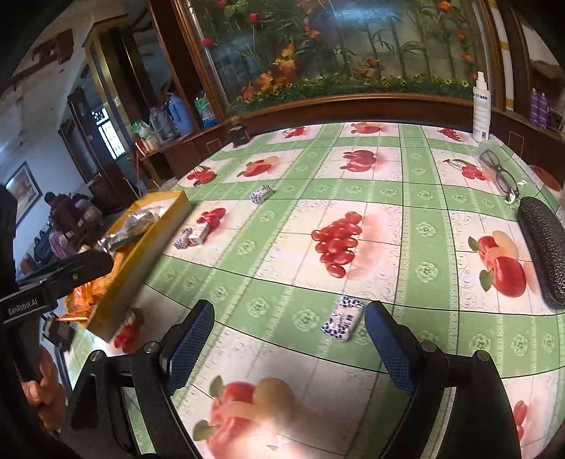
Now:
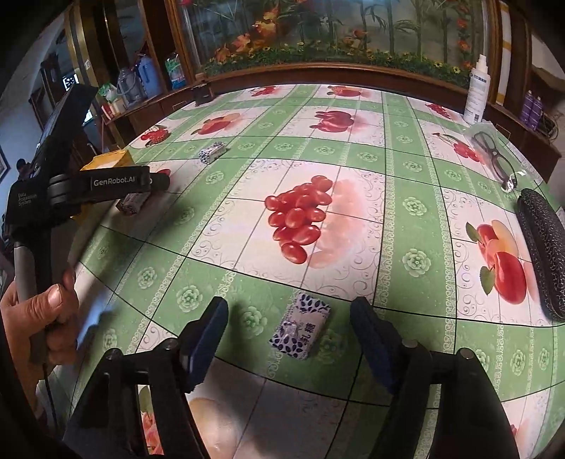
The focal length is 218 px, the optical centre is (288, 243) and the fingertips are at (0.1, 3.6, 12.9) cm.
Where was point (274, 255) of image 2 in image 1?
[321, 273]
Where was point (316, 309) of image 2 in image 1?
[353, 305]
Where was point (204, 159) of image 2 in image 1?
[256, 200]
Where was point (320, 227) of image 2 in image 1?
[354, 251]
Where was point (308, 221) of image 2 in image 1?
[345, 247]
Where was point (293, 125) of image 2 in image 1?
[326, 167]
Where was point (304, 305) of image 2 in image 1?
[345, 303]
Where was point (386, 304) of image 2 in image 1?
[404, 303]
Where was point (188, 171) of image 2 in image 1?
[242, 210]
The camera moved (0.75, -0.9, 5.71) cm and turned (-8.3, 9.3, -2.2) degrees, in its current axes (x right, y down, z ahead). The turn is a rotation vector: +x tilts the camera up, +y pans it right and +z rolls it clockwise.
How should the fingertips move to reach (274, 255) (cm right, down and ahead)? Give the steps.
Same point in image 1: (321, 273)
Lens distortion: small
Without the rotation = (321, 273) rotated by (8.3, -9.3, 2.2) degrees = (285, 242)
Parallax in y = 242 - 255 = -13 px
Pixels from centre = 242 - 243 = -1 px
Depth = (focal length · move down - pixels from centre · move ahead) / parallax = (218 · (-0.9) - (-1) · 5.71) / (-13) = (-196.2 - (-5.71)) / (-13) = -190.49 / (-13) = 14.7 cm
Right of the camera = (x - centre x) · depth / focal length = (274 - 288) · 14.7 / 218 = -0.9 cm
Down from the camera = (y - centre y) · depth / focal length = (255 - 243) · 14.7 / 218 = 0.8 cm
From the fingertips = (right, down, depth) - fingertips = (-0.9, 0.8, 14.7) - (0.1, 3.6, 12.9) = (-1.0, -2.8, 1.8) cm
Would the fingertips close on that exact spot? no
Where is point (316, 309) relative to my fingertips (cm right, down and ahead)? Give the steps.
Same point in image 1: (353, 305)
Lens distortion: too large to triangulate
Depth by eye ≈ 11.0 cm
Right of the camera ≈ 1.5 cm
Down from the camera ≈ 3.5 cm
From the fingertips = (right, down, depth) - fingertips = (1.5, 3.5, 11.0) - (0.1, 3.6, 12.9) = (1.4, -0.1, -1.9) cm
Would the fingertips close on that exact spot? yes
